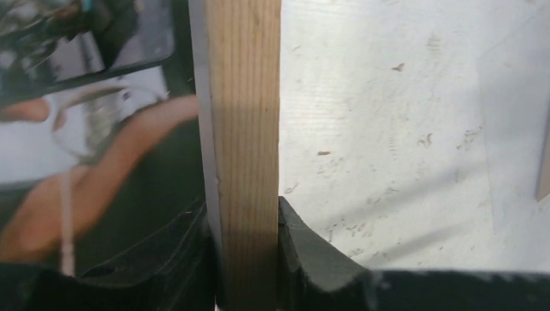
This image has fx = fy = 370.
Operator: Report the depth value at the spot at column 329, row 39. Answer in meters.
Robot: 0.261 meters
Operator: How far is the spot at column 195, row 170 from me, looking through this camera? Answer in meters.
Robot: 0.253 meters
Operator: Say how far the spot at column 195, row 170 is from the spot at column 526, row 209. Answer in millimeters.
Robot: 527 millimeters
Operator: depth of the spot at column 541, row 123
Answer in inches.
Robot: 18.1 inches
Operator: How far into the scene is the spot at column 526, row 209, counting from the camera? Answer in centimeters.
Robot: 55.6 centimeters
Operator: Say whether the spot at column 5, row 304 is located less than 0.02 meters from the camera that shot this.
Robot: No
